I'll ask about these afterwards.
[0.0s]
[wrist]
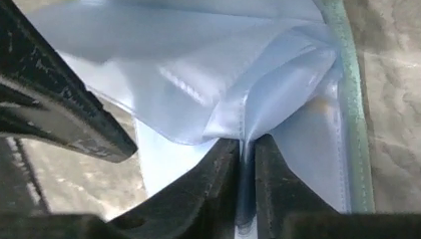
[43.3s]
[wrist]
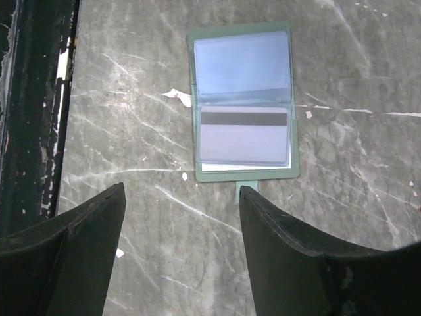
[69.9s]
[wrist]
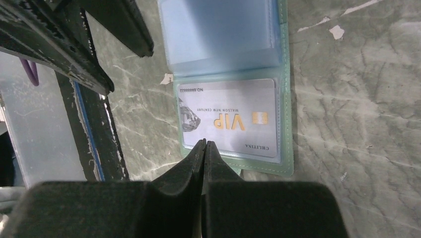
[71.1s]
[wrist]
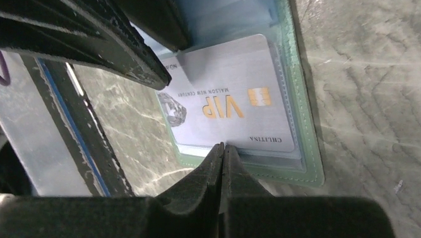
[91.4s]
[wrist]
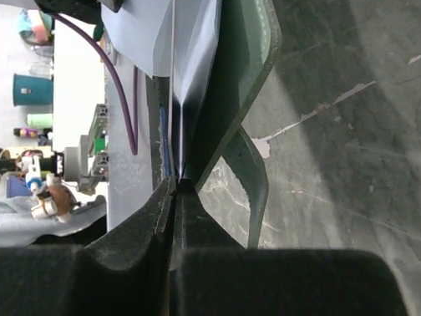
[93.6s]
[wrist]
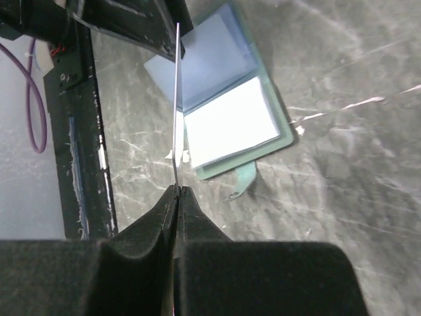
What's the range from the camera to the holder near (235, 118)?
Estimated at 0.27 meters.

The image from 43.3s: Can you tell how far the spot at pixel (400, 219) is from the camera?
Close to 0.30 meters.

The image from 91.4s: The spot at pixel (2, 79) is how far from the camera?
The depth is 2.67 meters.

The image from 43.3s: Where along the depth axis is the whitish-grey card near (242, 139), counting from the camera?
Close to 0.29 meters.

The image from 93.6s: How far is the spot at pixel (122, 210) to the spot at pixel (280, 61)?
The distance is about 0.26 meters.

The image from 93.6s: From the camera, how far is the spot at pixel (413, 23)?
Roughly 0.21 meters.

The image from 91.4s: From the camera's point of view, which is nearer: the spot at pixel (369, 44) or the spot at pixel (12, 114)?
Looks like the spot at pixel (369, 44).

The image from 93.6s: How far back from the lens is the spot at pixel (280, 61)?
Its depth is about 0.26 meters.

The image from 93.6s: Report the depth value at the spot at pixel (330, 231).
Roughly 0.24 meters from the viewpoint.

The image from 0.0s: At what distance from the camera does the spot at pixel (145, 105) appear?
It's about 0.15 meters away.

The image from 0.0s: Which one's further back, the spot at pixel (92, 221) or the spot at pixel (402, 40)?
The spot at pixel (402, 40) is more distant.

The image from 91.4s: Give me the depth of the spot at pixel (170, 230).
0.09 meters, roughly.

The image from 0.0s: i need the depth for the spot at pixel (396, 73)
Looks like 0.13 meters.

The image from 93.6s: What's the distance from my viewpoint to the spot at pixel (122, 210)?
The spot at pixel (122, 210) sits about 0.37 meters away.

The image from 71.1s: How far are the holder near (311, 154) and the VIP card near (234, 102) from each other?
It's about 0.04 meters.

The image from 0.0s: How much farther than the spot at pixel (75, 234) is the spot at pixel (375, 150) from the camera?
by 0.11 meters

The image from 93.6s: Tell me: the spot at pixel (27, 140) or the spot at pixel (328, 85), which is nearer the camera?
It's the spot at pixel (328, 85).

